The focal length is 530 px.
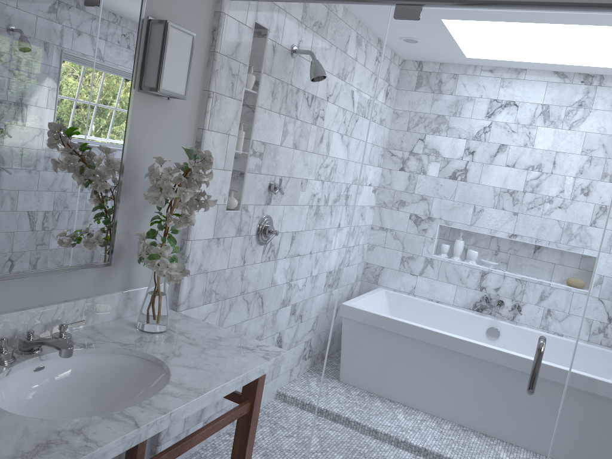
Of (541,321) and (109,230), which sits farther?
(541,321)

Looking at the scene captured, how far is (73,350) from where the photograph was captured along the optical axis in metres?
1.72

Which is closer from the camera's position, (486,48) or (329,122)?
(329,122)

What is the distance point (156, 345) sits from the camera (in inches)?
73.4

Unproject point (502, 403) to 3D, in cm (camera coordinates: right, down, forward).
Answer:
(166, 147, 448)

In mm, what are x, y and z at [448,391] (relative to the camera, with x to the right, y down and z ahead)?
(1242, 1414, 4619)

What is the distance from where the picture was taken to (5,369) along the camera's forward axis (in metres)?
1.51

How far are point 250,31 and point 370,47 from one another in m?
1.57

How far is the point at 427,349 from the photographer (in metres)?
4.80

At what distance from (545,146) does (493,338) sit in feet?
7.61

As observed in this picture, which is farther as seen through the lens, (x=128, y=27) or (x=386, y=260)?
(x=386, y=260)

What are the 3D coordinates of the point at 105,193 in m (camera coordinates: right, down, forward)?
(-0.70, -0.12, 1.86)

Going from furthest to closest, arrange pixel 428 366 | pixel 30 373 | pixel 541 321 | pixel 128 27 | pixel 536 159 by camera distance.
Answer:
1. pixel 536 159
2. pixel 541 321
3. pixel 428 366
4. pixel 128 27
5. pixel 30 373

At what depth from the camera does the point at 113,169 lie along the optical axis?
6.14 ft

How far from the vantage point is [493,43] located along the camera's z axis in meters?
6.49

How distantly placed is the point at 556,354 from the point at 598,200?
5.74 ft

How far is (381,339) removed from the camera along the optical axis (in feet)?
16.4

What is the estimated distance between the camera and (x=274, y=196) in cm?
540

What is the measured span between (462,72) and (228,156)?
328 centimetres

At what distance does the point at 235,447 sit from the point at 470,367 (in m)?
3.17

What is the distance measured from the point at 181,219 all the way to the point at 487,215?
4.69 metres

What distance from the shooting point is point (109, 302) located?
78.7 inches

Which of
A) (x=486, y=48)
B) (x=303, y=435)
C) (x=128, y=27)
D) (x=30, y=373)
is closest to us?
(x=30, y=373)
